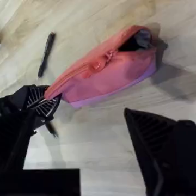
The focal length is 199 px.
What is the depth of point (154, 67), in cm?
30.7
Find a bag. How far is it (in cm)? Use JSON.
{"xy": [110, 68], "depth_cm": 28.1}
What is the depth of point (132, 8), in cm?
32.9
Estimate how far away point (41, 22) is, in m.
0.511
